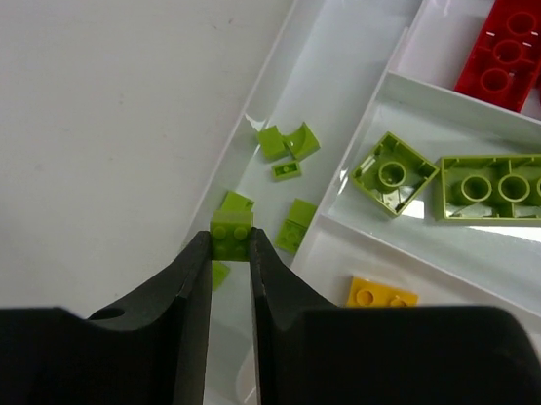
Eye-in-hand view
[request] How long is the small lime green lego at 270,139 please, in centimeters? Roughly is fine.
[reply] Roughly 2 centimeters.
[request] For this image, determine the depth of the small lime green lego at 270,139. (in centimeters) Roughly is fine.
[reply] Roughly 22 centimeters.
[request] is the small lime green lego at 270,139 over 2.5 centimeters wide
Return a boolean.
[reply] False
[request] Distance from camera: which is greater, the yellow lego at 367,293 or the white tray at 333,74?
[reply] The white tray.
